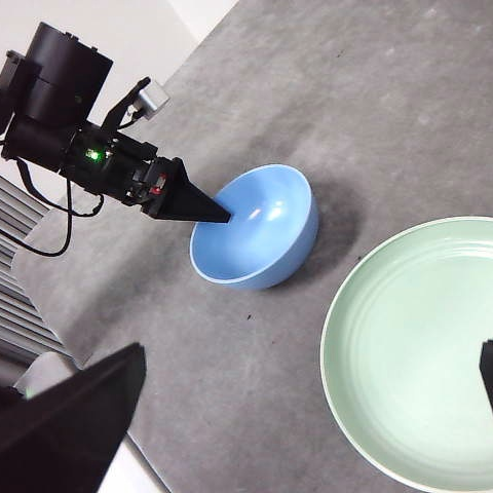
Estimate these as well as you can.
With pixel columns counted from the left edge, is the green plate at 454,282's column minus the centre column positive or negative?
Positive
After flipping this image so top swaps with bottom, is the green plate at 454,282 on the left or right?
Right
